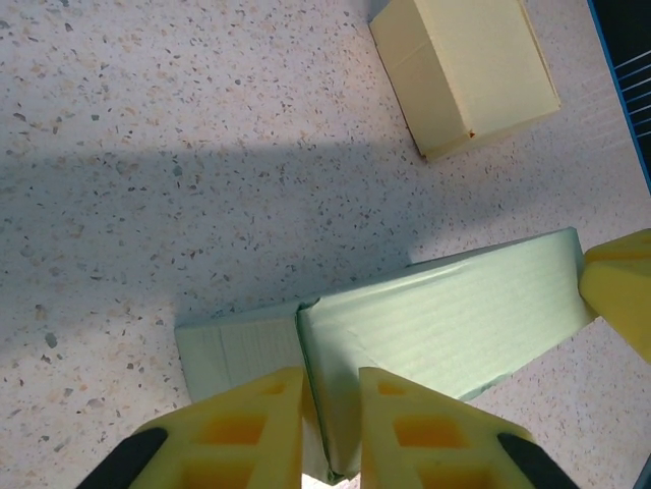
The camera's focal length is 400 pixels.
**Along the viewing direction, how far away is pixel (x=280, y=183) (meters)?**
Pixel (x=280, y=183) is at a depth of 0.213 meters.

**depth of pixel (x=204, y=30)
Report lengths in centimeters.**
The distance between the lens and pixel (x=204, y=30) is 20.5 centimeters.

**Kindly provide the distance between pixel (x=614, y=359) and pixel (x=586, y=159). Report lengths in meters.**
Pixel (x=614, y=359) and pixel (x=586, y=159) sit about 0.222 meters from each other.

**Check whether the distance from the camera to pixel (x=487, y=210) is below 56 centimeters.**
Yes

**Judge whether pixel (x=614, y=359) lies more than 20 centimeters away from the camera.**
Yes

